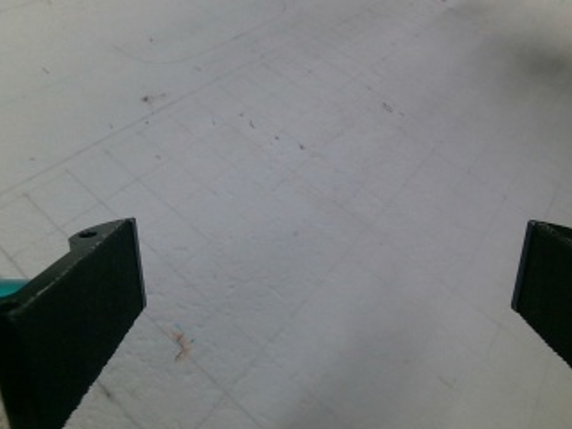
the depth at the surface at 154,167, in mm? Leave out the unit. 188
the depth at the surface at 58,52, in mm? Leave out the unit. 225
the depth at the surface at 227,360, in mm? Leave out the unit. 142
